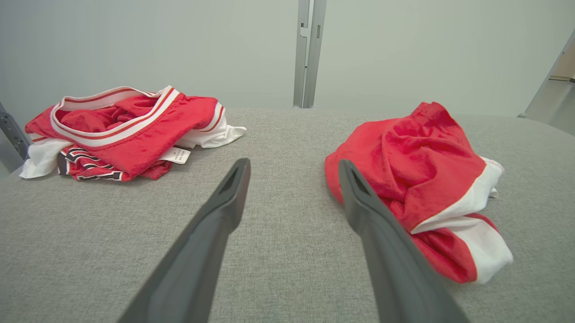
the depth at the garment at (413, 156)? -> 21.0 cm
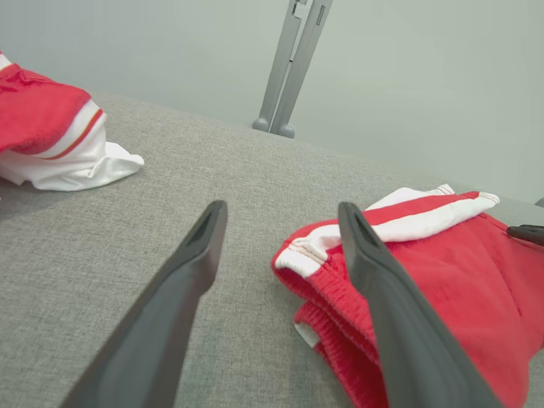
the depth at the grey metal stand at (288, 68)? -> 60.1 cm
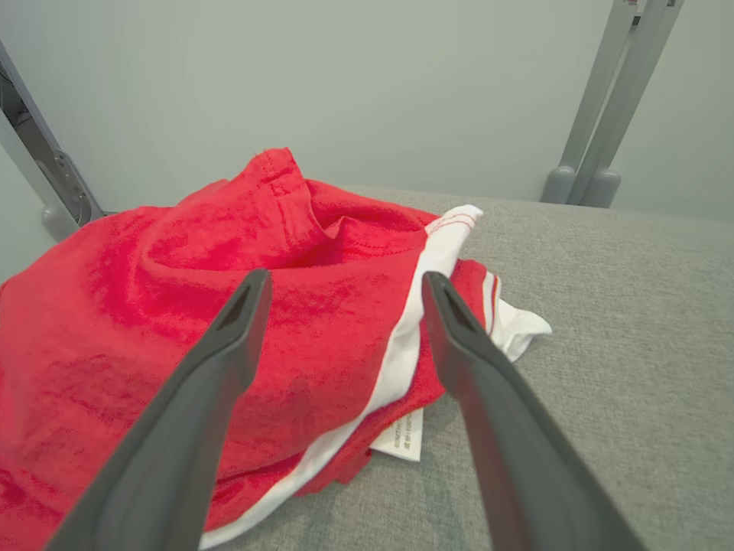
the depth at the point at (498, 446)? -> 6.7 cm
